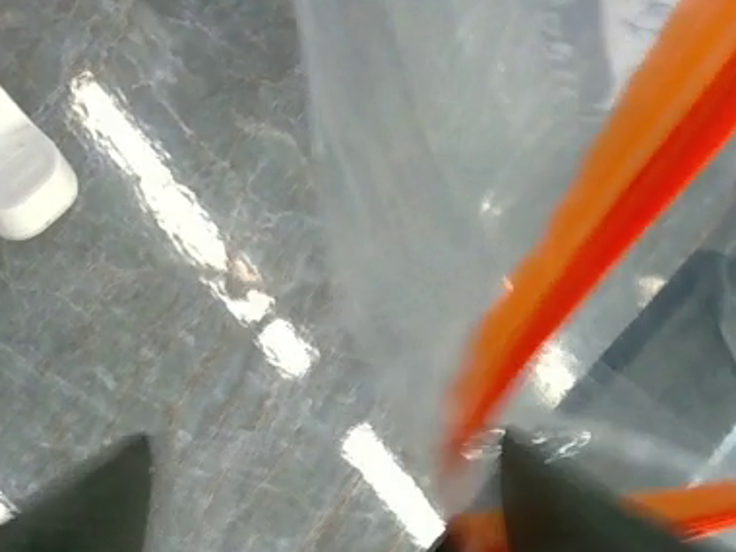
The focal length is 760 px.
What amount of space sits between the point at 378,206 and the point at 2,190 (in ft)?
0.488

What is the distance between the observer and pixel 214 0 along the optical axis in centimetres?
26.2

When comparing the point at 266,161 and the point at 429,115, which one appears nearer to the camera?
the point at 266,161

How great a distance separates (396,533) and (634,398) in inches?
6.67

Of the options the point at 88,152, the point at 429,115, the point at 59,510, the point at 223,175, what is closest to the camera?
the point at 59,510

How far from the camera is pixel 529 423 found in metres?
0.390

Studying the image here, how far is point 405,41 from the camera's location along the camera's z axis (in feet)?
1.012

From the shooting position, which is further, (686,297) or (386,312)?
(686,297)

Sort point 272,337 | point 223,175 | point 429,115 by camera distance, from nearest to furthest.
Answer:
1. point 223,175
2. point 272,337
3. point 429,115

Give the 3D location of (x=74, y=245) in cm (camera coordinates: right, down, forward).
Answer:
(-9.7, -1.0, 24.8)

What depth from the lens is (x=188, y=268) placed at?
0.890ft

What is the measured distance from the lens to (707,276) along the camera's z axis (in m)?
0.452

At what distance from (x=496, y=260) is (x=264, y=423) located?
132 mm

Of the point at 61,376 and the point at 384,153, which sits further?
the point at 384,153

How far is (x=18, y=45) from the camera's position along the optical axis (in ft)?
0.754

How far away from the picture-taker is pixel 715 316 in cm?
46.5

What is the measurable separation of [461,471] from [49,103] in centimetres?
24.6

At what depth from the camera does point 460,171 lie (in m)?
0.334

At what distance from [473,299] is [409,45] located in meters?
0.114

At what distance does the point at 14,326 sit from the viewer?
24.0 cm

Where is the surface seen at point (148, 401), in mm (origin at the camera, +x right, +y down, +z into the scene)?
(-80, 46, 270)

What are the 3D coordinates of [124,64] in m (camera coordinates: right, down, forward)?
(-0.079, -0.068, 0.249)

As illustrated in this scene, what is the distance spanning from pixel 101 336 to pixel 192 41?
10.4 centimetres
